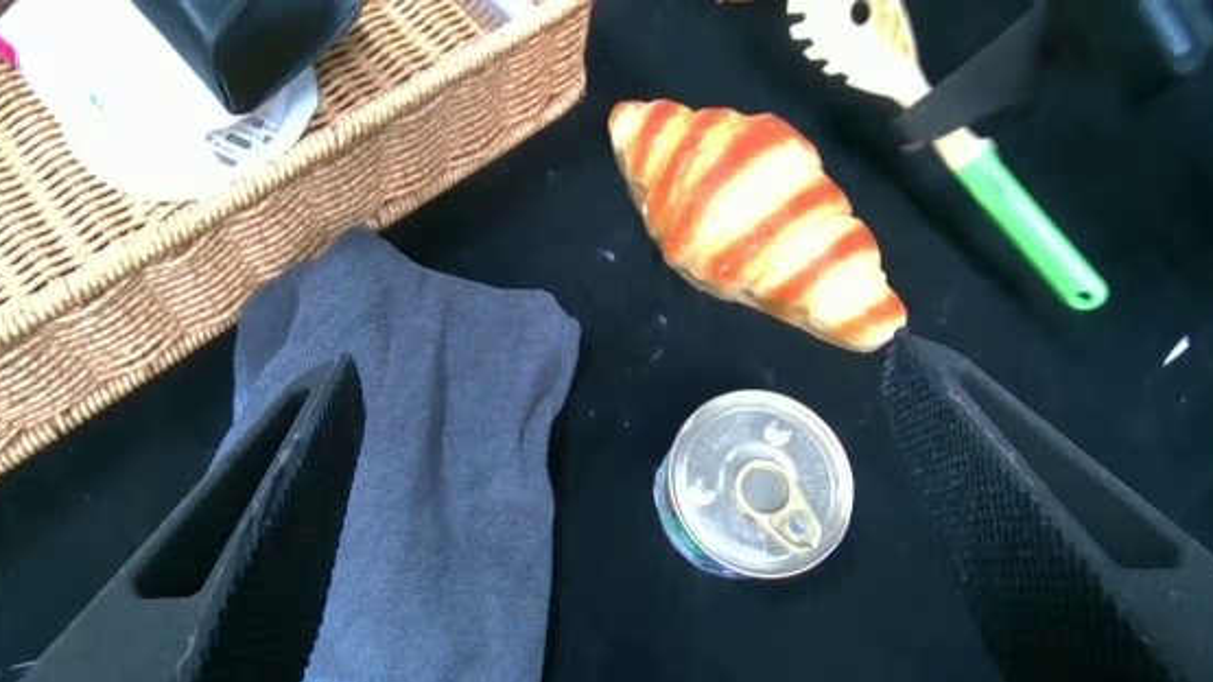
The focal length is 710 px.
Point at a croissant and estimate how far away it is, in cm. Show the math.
Position in the image: (757, 230)
Opposite edges: (674, 104), (831, 341)
Apparent size = sqrt((831 - 674)^2 + (341 - 104)^2) = 284 px
Actual size: about 12.1 cm
Depth = focal length * actual size / apparent size = 710 * 12.1 / 284 = 30.2 cm
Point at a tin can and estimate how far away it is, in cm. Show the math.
Position in the image: (750, 492)
Opposite edges: (752, 392), (752, 575)
Apparent size = 575 - 392 = 183 px
Actual size: about 6.5 cm
Depth = focal length * actual size / apparent size = 710 * 6.5 / 183 = 25.2 cm
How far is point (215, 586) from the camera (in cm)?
7.6
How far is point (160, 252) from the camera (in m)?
0.226
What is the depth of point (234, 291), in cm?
27.0
